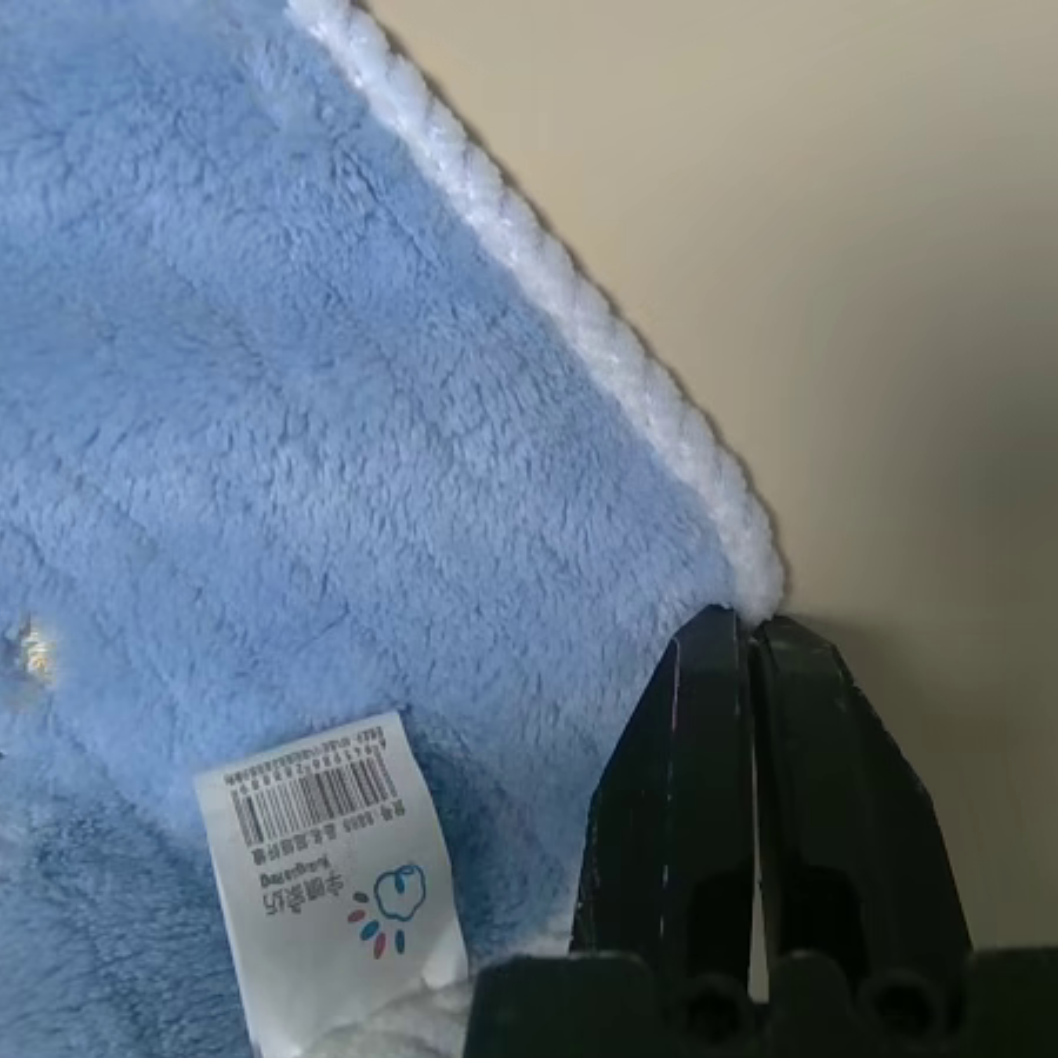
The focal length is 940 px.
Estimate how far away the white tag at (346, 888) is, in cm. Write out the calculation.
Physical size: about 2.7 cm
Edge pixels: (227, 924), (448, 858)
Size in pixels = sqrt((448 - 227)^2 + (924 - 858)^2) = 231 px
Distance = focal length * physical size / size in pixels = 940 * 2.7 / 231 = 11.0 cm
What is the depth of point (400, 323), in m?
0.128
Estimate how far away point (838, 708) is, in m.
0.102
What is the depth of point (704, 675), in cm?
11.1
